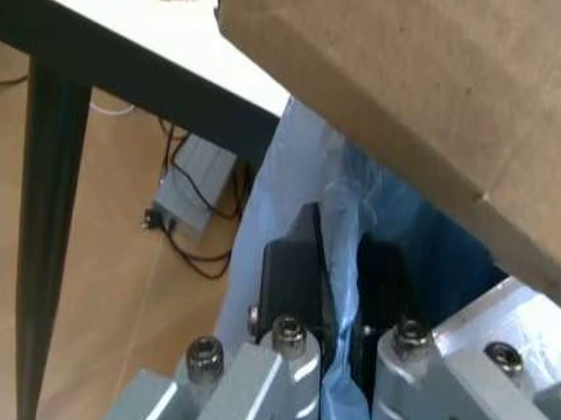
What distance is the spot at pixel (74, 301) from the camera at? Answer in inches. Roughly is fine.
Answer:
I'd say 35 inches.
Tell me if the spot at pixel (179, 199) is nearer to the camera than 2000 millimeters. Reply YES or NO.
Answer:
YES.
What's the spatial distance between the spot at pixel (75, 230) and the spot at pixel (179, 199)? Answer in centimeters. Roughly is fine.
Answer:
Close to 24 centimeters.
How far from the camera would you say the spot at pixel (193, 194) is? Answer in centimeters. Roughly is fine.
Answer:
It's about 107 centimeters away.
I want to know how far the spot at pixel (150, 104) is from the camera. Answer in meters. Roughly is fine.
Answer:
It's 0.26 meters away.
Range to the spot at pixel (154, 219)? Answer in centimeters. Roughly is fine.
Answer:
The spot at pixel (154, 219) sits about 103 centimeters away.
